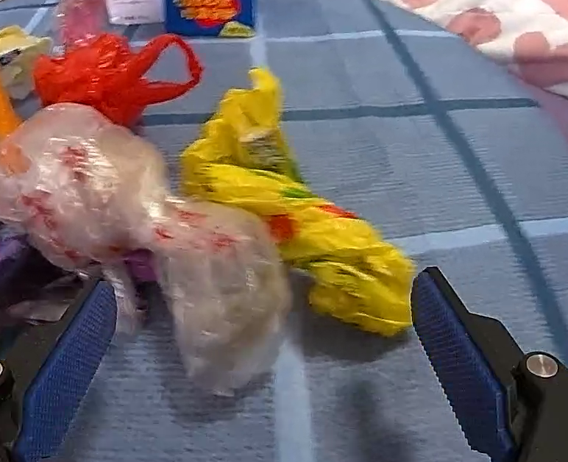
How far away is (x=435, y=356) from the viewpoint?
0.10m

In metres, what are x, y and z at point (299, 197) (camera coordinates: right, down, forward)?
(0.005, -0.011, 0.150)

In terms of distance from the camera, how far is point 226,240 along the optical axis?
0.13 metres

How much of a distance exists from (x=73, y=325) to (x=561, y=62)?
69.7 cm

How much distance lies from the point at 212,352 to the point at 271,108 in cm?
9.0

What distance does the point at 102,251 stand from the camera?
0.14 m

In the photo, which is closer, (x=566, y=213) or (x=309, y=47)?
(x=566, y=213)

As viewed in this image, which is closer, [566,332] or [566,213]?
[566,332]

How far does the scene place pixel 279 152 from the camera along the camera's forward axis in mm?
165

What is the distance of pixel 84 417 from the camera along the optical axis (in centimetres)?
13.3

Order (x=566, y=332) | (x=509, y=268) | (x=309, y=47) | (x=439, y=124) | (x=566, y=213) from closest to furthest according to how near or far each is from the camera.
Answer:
(x=566, y=332), (x=509, y=268), (x=566, y=213), (x=439, y=124), (x=309, y=47)

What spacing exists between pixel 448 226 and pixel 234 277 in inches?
4.28

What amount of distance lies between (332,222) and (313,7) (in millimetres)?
293

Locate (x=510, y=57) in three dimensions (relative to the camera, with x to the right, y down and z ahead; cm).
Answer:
(34.1, -24.3, 57.9)

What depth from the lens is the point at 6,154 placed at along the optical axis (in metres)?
0.13

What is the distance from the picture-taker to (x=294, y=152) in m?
0.23

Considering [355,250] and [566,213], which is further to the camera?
[566,213]

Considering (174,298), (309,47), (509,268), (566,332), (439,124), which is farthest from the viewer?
(309,47)

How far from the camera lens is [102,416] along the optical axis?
5.27 inches

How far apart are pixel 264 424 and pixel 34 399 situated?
8.3 cm

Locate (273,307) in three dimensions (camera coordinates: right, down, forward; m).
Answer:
(-0.003, 0.022, 0.130)

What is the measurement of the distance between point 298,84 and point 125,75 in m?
0.12

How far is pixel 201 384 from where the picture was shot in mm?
129
